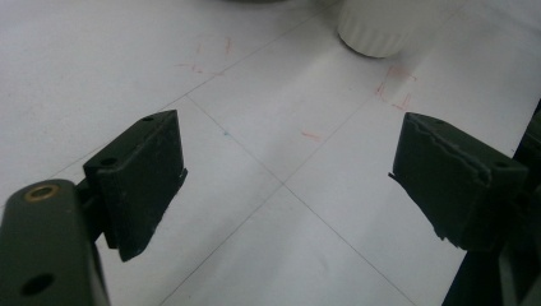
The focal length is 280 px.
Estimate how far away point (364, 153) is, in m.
0.190
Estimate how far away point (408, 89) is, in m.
0.228
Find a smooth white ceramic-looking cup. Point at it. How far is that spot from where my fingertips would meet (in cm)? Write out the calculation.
Where the fingertips would meet: pixel (282, 141), depth ≈ 10.8 cm
Smooth white ceramic-looking cup: pixel (378, 22), depth ≈ 20.7 cm
Forward = object depth - fingertip depth = 20.7 - 10.8 = 9.9 cm
Right of the fingertips ≈ 7.6 cm
Down from the fingertips ≈ -9.4 cm
Straight-line distance = √(forward² + right² + down²) = √(9.9² + 7.6² + (-9.4)²) = 15.6 cm
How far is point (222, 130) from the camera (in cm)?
18.3
